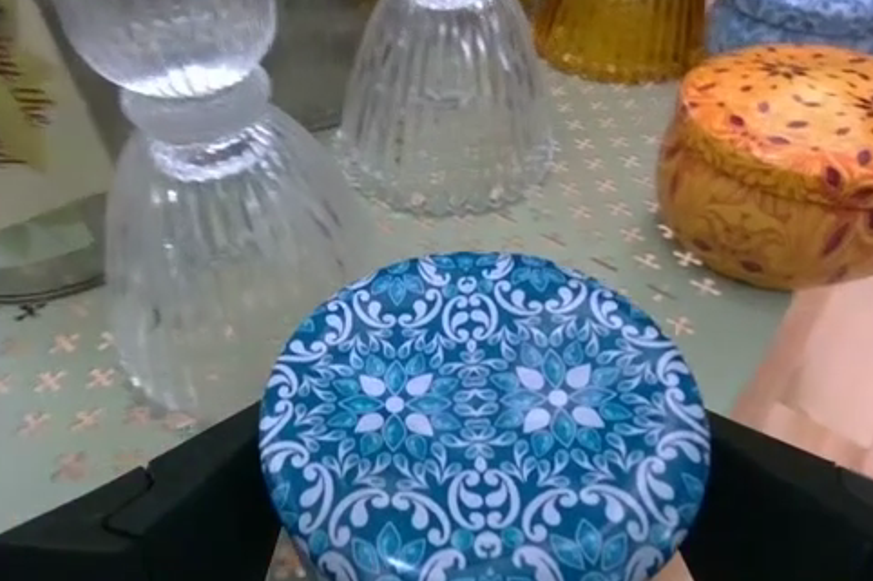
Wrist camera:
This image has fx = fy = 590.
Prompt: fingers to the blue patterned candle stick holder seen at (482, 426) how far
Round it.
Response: 3 cm.

